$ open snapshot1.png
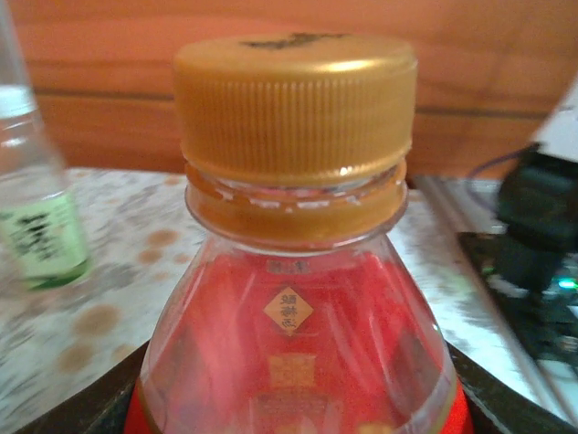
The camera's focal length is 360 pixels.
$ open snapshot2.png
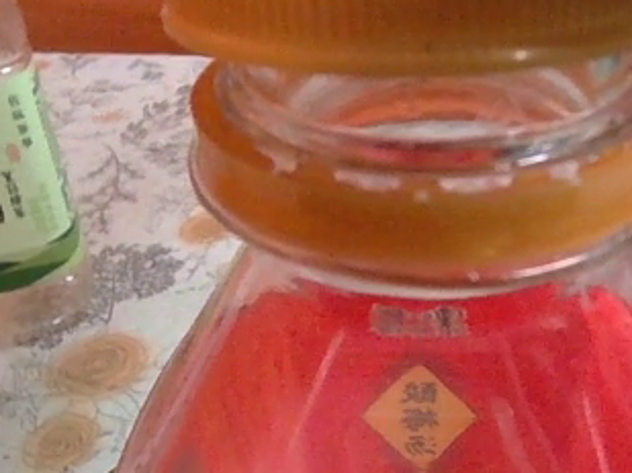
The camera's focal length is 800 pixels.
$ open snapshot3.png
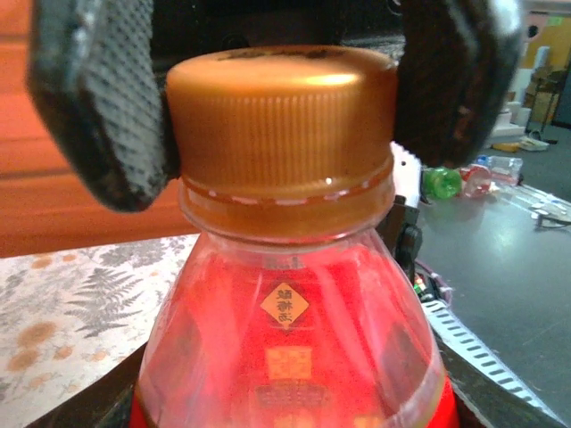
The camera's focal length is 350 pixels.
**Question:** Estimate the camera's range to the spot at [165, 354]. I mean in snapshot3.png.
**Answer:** 65 millimetres

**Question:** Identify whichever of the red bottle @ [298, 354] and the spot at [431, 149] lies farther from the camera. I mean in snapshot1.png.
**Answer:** the spot at [431, 149]

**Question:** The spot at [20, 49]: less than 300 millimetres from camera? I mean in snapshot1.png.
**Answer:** no

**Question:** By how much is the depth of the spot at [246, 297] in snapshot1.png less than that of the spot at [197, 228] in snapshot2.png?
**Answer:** 363 millimetres

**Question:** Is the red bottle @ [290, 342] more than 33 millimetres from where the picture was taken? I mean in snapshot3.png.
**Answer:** yes

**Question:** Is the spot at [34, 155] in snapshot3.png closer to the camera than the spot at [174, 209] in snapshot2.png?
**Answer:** no

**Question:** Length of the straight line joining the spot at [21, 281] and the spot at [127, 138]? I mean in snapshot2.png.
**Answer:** 200 millimetres

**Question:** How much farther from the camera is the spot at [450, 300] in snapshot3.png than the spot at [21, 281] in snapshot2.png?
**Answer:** 118 millimetres

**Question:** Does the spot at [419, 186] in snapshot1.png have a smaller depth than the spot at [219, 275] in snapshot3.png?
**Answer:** no

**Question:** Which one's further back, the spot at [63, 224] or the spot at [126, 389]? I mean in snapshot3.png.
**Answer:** the spot at [63, 224]

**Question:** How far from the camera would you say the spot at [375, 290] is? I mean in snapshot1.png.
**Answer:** 68 millimetres

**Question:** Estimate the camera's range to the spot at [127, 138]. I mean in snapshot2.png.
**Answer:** 527 millimetres

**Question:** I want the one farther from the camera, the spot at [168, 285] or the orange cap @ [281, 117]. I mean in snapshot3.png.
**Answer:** the spot at [168, 285]

